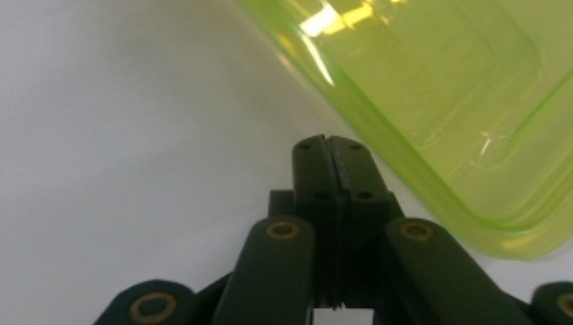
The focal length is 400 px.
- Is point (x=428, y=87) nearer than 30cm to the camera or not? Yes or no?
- yes
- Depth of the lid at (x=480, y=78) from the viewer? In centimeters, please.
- about 16.9cm
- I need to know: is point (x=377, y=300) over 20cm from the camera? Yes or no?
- no
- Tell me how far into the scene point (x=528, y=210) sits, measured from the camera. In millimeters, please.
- about 163mm
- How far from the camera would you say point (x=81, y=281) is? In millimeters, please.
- about 120mm
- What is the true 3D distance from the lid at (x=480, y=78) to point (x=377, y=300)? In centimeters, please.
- about 12.5cm
